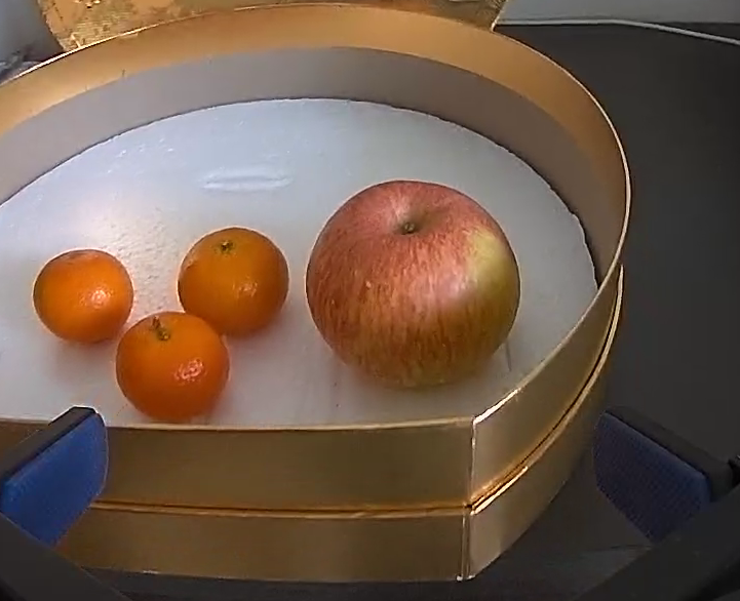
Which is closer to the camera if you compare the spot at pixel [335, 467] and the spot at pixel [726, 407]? spot at pixel [335, 467]
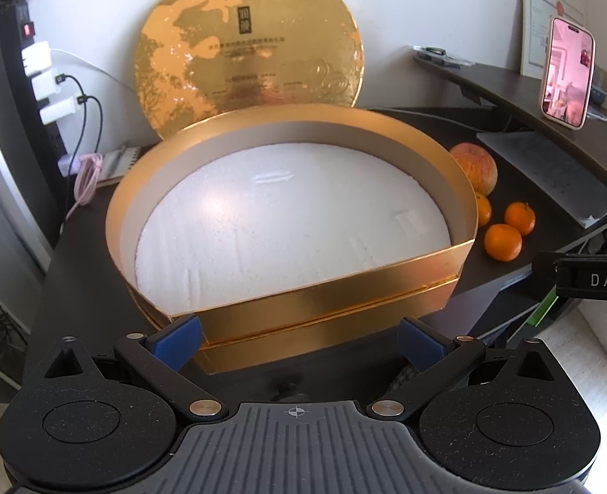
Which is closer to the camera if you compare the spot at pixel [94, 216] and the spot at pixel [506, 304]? spot at pixel [94, 216]
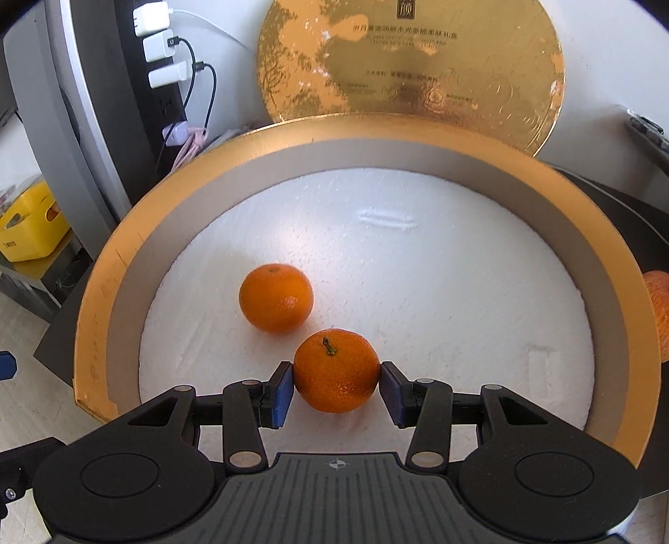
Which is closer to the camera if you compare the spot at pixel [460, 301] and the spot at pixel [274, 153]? spot at pixel [460, 301]
